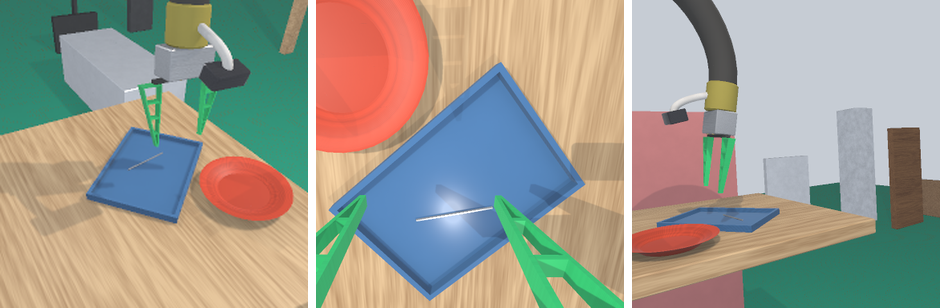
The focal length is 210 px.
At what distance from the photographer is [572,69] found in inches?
8.98

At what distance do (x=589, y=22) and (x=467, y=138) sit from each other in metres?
0.155

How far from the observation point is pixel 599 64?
234 millimetres

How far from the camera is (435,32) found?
0.186m

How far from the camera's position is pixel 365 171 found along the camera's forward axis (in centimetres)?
19.8

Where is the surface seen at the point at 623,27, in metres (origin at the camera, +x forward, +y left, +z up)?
(0.231, -0.140, 0.120)

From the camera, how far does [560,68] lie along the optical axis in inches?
8.83

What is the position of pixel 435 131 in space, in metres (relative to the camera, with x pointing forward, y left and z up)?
(0.204, 0.036, 0.022)

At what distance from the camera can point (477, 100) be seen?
208 mm

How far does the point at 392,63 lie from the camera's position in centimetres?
17.7

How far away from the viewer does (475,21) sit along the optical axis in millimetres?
193

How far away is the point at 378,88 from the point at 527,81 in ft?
0.469

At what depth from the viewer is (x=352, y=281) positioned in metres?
0.223

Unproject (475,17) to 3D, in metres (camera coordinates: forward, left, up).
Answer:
(0.193, -0.003, 0.123)
